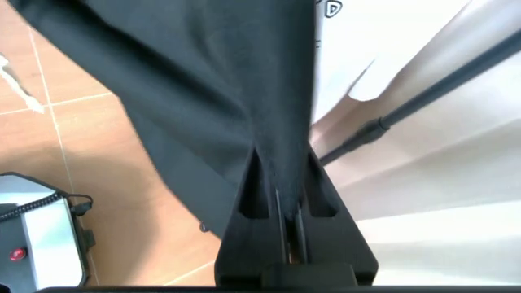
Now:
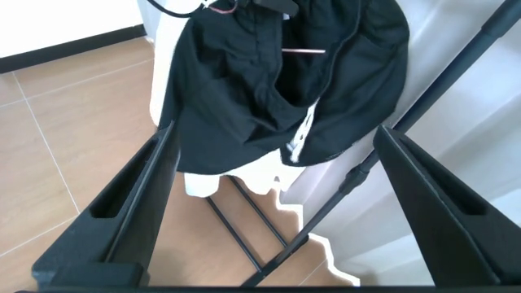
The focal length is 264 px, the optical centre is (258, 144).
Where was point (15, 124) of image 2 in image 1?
out of view
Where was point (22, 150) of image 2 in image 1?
out of view
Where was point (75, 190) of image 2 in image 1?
[50, 77]
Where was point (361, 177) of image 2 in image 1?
[378, 133]
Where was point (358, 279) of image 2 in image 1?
hidden
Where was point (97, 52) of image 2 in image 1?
out of view
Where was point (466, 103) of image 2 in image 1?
out of view
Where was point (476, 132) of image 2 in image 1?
out of view
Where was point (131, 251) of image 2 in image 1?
on the gripper
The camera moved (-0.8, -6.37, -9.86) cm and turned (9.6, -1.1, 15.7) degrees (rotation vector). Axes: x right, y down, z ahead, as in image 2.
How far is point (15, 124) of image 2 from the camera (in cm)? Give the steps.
Match in image 1: out of view, so can't triangulate
Depth ≈ 132.8 cm
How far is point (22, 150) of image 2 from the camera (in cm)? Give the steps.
Match in image 1: out of view, so can't triangulate
Depth ≈ 125.9 cm
